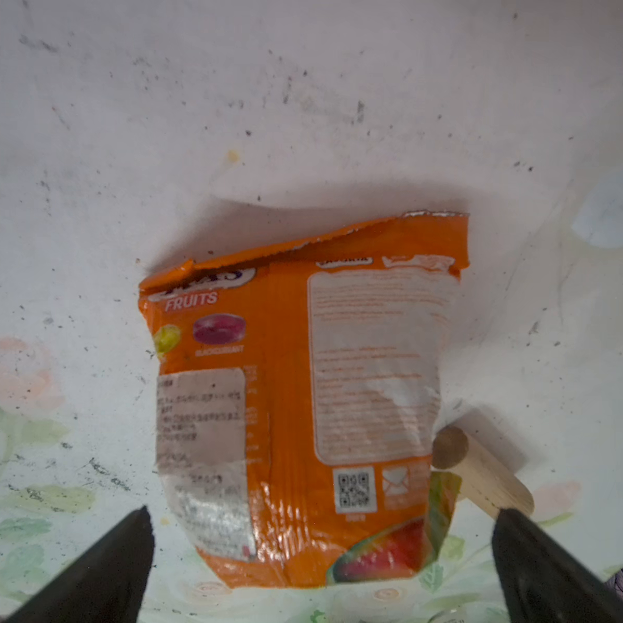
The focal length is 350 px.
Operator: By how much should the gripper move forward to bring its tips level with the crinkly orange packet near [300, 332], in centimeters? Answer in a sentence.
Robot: Along the tool axis, the crinkly orange packet near [300, 332] sits beyond the tool tip by 3.9 centimeters.
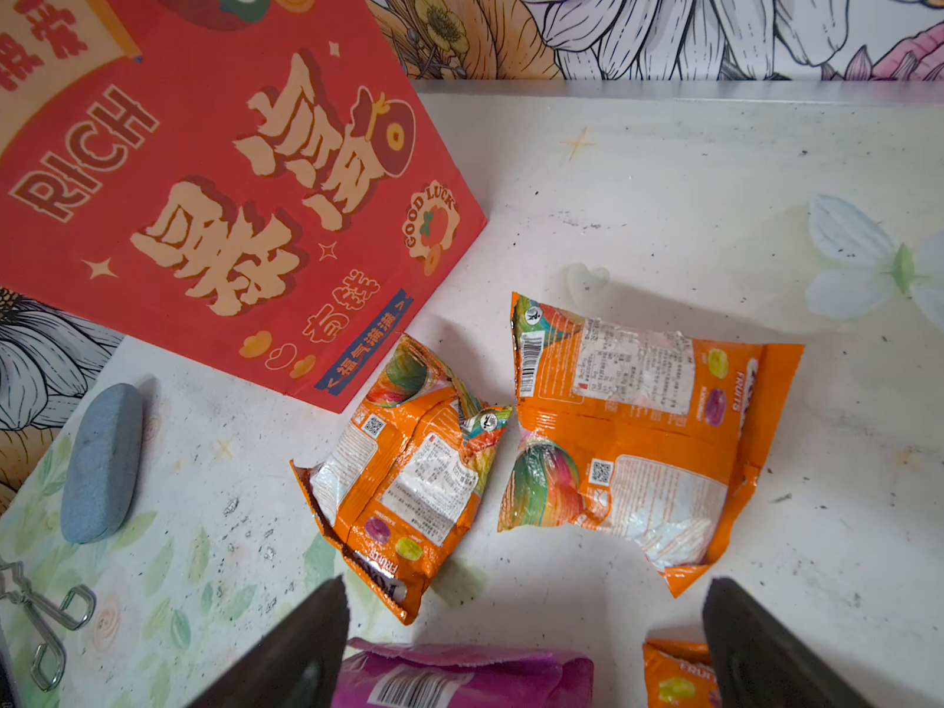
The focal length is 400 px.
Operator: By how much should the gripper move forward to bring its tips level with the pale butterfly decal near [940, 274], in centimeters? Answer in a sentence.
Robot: Along the tool axis, the pale butterfly decal near [940, 274] sits beyond the tool tip by 15.7 centimeters.
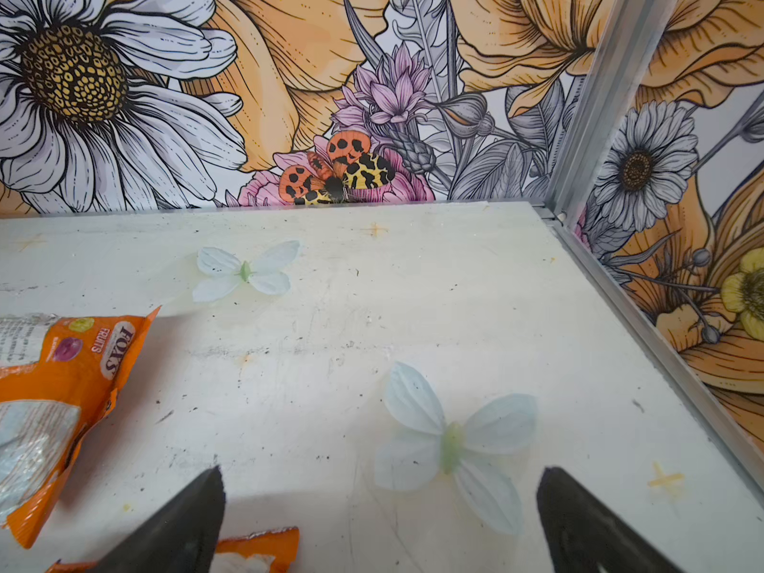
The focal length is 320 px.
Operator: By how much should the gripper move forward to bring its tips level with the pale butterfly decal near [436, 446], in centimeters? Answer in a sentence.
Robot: Along the tool axis, the pale butterfly decal near [436, 446] sits beyond the tool tip by 7.9 centimeters.
